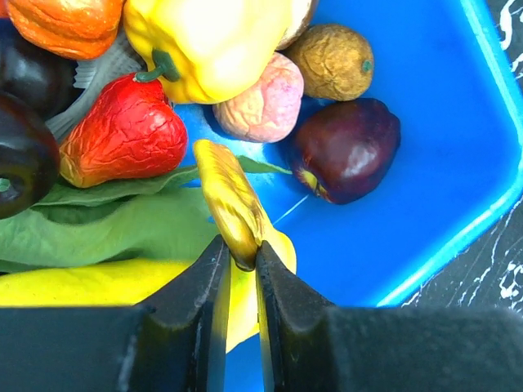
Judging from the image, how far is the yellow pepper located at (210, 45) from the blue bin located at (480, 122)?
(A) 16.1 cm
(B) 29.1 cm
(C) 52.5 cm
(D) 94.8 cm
(A) 16.1 cm
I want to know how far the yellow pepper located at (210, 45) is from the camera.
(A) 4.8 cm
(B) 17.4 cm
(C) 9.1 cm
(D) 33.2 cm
(B) 17.4 cm
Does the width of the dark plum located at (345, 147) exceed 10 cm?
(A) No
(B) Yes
(A) No
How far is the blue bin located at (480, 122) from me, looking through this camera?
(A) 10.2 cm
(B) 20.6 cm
(B) 20.6 cm
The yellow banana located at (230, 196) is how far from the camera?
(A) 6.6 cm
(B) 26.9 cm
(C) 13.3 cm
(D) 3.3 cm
(C) 13.3 cm
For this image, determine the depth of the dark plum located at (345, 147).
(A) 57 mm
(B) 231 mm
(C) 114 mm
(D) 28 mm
(B) 231 mm
